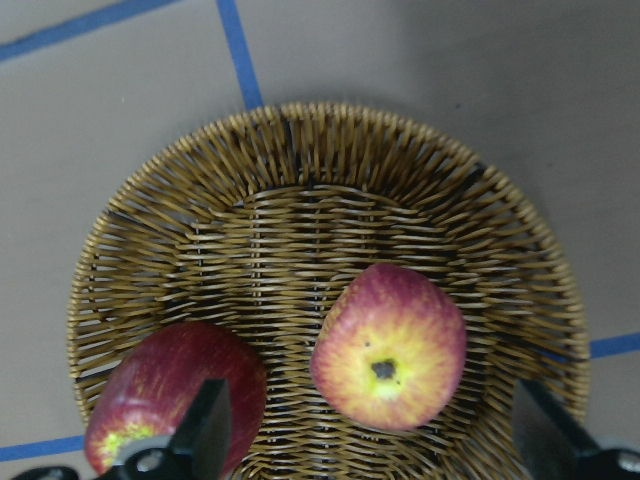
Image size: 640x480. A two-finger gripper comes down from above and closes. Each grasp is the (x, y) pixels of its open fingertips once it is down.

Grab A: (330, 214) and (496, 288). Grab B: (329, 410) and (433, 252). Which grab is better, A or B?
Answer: B

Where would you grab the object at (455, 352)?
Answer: [[288, 355], [482, 318]]

